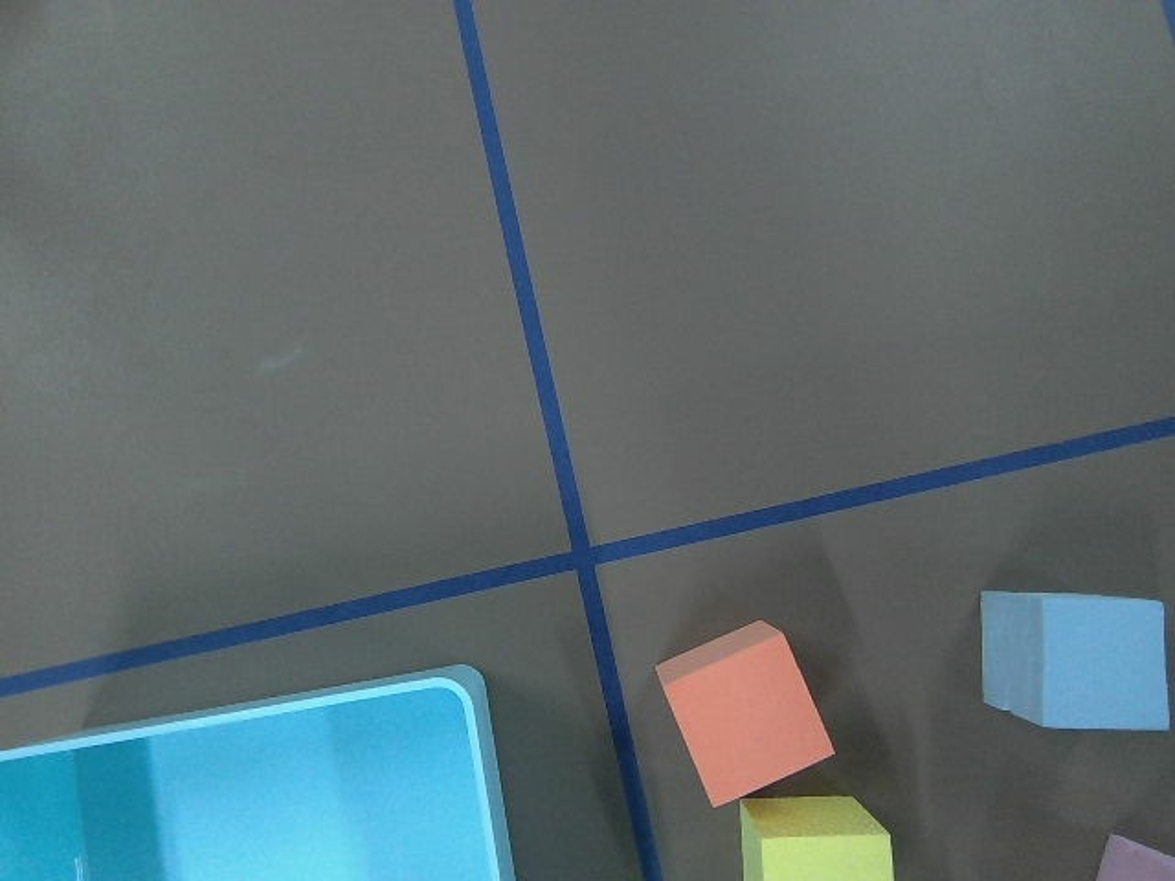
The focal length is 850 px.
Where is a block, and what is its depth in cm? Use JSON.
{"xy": [737, 689], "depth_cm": 39.8}
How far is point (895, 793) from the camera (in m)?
0.450
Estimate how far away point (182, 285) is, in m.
0.478
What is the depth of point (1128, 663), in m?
0.393
